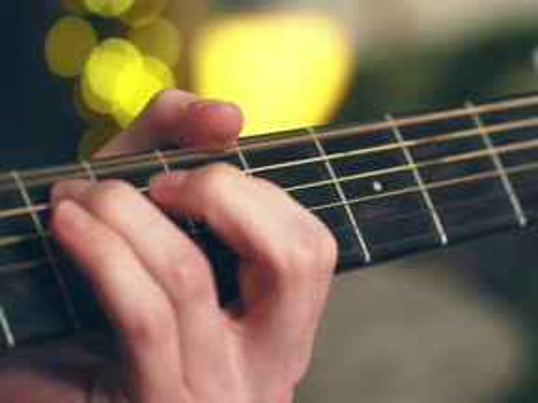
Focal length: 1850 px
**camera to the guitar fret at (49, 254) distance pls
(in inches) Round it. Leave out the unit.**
19

